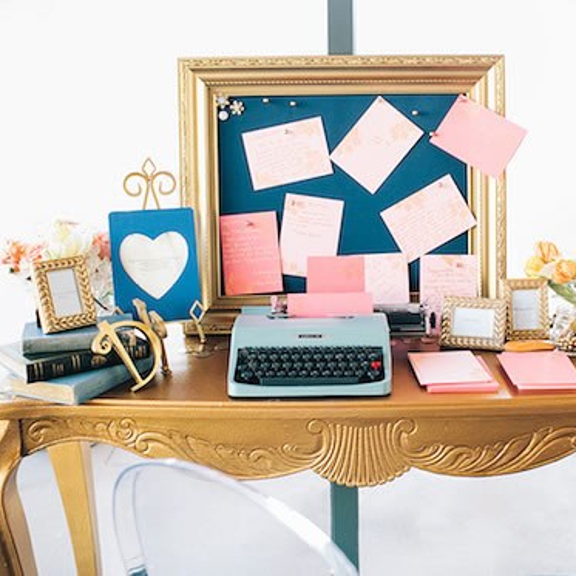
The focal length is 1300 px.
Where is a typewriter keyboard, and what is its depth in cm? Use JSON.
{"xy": [309, 365], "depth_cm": 250.9}
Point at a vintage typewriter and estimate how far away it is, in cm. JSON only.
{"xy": [309, 357], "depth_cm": 252.8}
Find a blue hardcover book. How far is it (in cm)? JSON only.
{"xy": [62, 360], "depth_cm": 247.0}
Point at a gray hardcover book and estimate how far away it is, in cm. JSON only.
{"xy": [77, 383], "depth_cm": 243.3}
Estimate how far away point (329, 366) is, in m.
2.505
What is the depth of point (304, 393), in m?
2.470
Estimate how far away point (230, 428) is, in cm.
246.8
